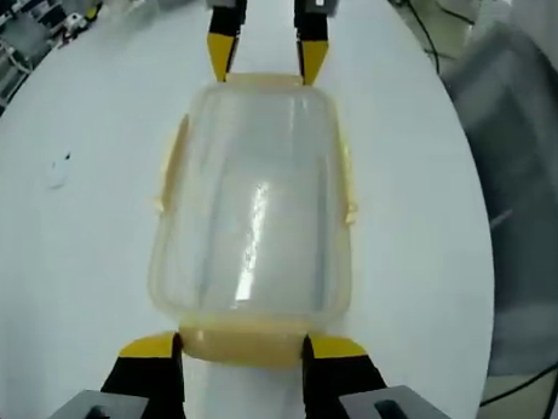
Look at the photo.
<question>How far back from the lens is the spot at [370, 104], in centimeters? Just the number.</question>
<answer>30.3</answer>
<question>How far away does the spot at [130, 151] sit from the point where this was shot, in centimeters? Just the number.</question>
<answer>28.9</answer>
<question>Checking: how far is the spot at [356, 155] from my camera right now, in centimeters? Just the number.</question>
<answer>27.2</answer>
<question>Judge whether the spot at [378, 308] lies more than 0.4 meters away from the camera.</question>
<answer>no</answer>
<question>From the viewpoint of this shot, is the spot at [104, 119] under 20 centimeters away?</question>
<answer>no</answer>
